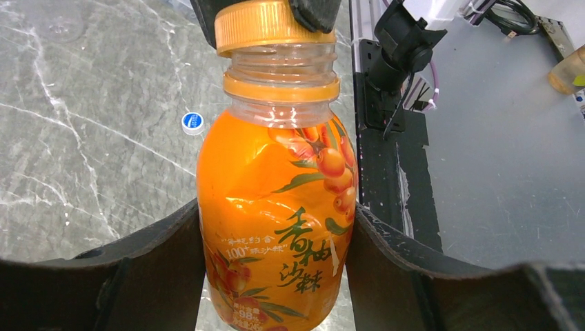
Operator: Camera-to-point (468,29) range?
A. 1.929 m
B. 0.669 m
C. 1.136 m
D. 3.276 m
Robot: B. 0.669 m
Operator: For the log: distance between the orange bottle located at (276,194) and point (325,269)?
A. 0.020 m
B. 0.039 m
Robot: B. 0.039 m
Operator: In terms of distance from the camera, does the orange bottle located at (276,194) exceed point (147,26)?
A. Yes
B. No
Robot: B. No
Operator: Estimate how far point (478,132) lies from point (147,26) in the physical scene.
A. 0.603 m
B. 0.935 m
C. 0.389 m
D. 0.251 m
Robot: A. 0.603 m
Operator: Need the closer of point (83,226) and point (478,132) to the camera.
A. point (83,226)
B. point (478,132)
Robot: A. point (83,226)
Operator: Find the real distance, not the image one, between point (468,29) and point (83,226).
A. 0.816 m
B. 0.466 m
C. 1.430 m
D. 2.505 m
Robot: A. 0.816 m
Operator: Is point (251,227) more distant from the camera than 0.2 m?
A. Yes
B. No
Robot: B. No
